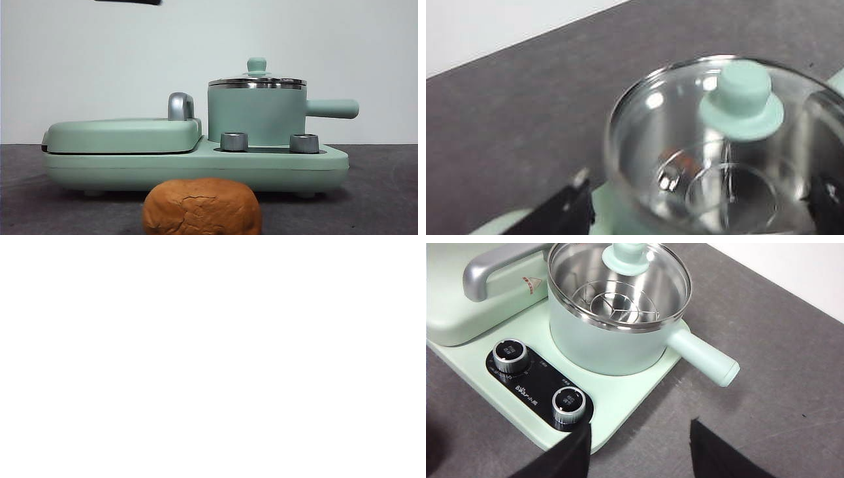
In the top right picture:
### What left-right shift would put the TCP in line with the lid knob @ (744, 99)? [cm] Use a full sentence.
Relative to the jaws, the side-to-side position of the lid knob @ (744, 99) is 2.2 cm to the right.

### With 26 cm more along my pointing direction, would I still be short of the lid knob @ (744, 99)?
No

